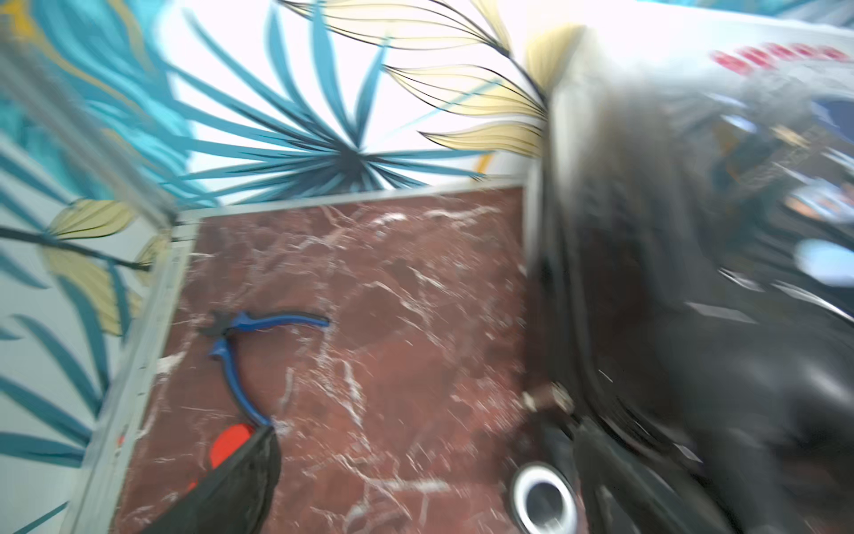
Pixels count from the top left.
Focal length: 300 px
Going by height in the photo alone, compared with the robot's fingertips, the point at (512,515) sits lower.
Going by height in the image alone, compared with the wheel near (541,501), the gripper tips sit higher.
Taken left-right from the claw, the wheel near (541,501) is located 11.2cm to the right.
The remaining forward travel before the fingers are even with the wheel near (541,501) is 9.9cm.
